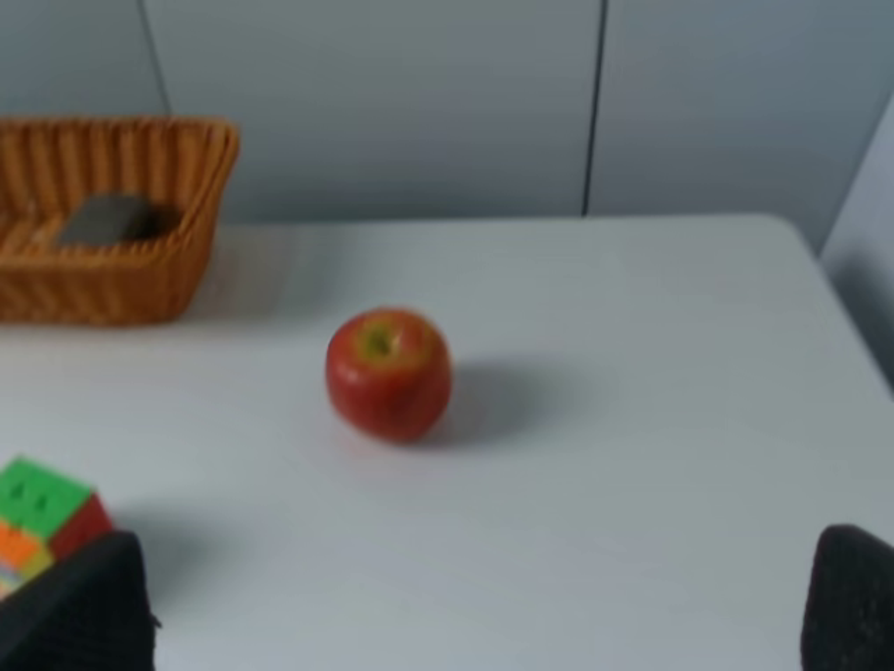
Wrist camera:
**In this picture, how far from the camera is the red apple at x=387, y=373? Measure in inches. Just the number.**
19.1

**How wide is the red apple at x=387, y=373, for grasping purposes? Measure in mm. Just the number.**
74

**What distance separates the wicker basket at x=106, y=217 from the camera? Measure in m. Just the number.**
0.662

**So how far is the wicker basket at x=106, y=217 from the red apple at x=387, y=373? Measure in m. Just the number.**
0.311

